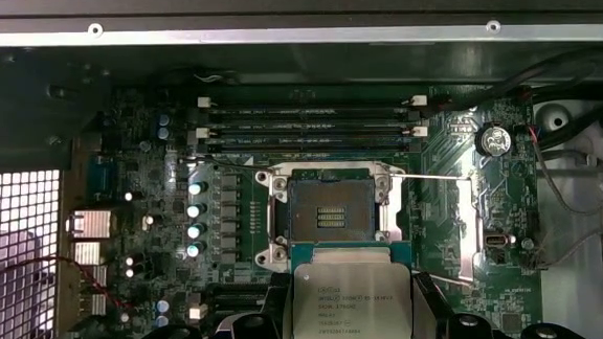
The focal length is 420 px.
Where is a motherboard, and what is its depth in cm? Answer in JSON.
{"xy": [213, 176], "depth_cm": 28.5}
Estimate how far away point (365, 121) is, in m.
0.288
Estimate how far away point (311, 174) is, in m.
0.285
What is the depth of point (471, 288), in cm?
28.1
